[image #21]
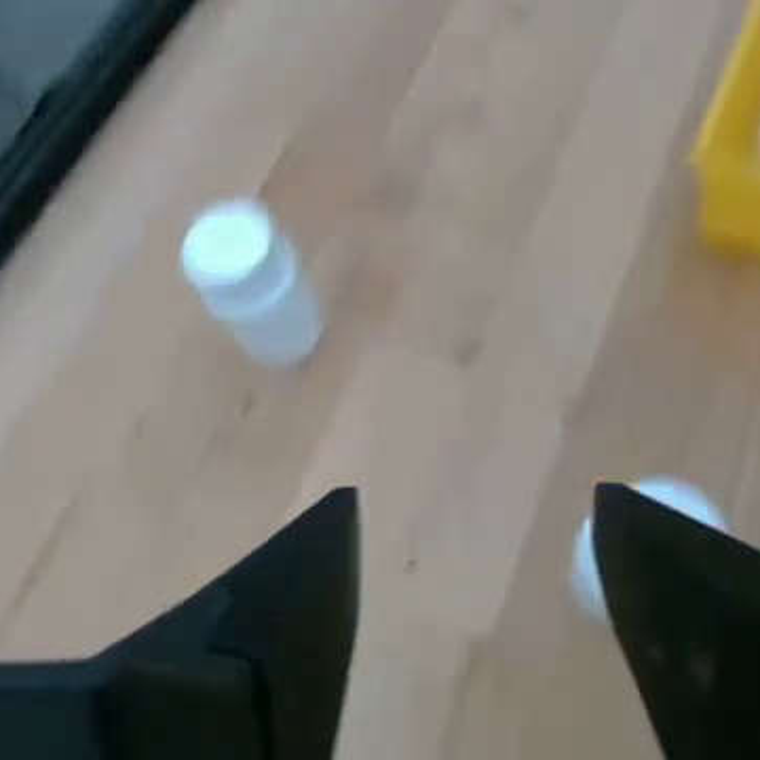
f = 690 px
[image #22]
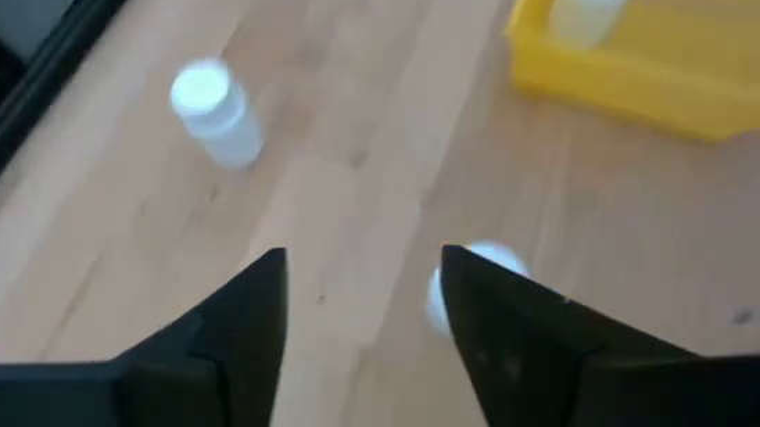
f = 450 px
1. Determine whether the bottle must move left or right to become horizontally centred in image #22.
right
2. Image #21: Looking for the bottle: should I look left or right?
left
